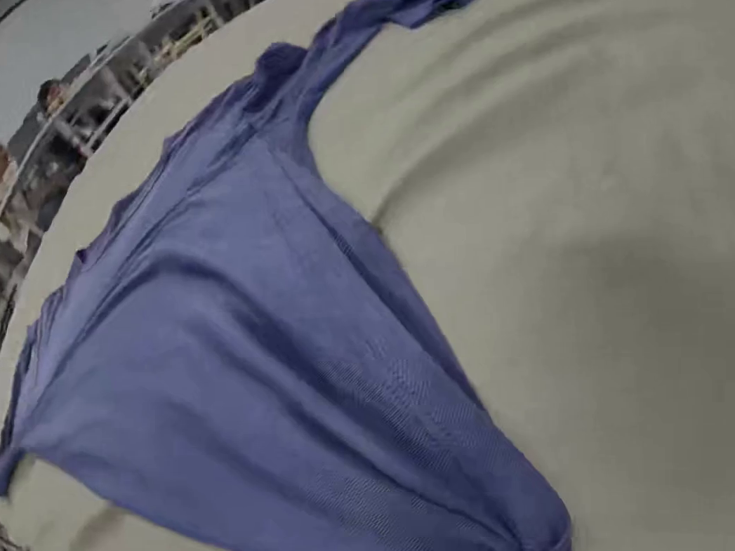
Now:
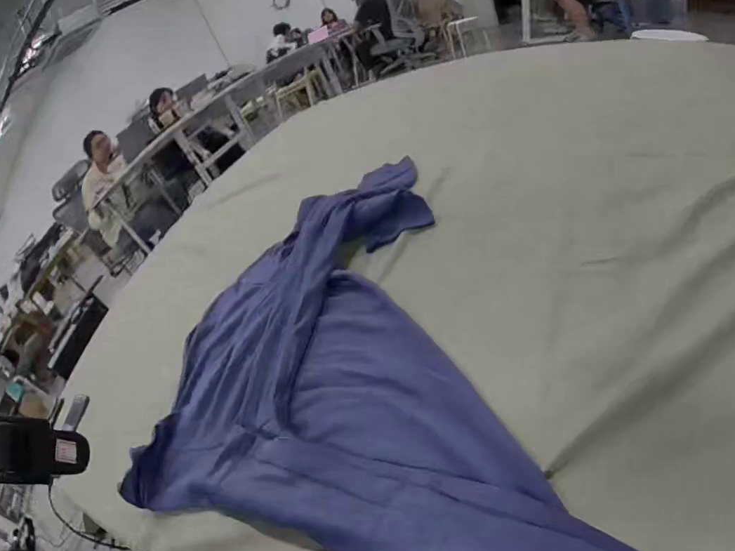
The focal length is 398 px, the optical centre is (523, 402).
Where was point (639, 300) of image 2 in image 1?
[348, 161]
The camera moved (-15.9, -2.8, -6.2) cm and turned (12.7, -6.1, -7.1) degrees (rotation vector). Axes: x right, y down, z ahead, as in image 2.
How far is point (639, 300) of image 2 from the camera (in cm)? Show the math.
Match in image 1: (348, 161)
Lens distortion: too large to triangulate
Estimated depth: about 30.0 cm
